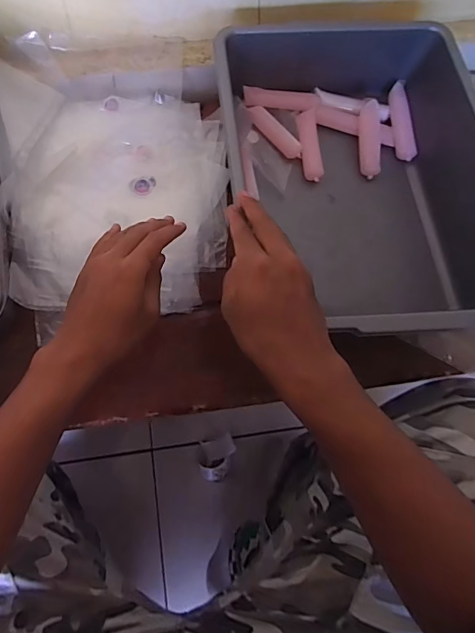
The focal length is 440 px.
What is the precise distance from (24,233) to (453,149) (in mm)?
547

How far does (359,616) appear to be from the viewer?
1.536ft

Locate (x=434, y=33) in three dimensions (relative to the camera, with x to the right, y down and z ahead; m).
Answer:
(0.251, -0.363, 0.532)

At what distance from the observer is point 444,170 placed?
573mm

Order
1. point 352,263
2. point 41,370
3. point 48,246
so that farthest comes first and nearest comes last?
1. point 352,263
2. point 48,246
3. point 41,370

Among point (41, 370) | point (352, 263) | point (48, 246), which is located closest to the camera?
point (41, 370)

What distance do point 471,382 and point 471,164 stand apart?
0.250 metres

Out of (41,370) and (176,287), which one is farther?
(176,287)

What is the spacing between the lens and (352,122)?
23.51 inches

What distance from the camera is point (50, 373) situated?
36.2cm

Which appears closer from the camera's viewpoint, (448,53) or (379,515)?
(379,515)

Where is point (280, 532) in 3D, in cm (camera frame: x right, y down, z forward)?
(3.9, 22.3, 54.9)

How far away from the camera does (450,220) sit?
1.883 ft

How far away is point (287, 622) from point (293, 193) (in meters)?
0.457

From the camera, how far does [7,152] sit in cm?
48.2

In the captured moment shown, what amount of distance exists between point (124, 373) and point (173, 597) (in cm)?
41.2

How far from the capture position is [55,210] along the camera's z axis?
52.1 centimetres

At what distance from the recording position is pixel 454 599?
1.256 feet

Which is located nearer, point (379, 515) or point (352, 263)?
point (379, 515)

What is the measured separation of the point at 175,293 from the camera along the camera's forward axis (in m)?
0.538

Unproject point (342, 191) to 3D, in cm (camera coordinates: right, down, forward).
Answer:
(14.0, -17.5, 59.3)

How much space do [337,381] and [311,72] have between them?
1.444 feet

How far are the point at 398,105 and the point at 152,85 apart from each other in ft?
1.158
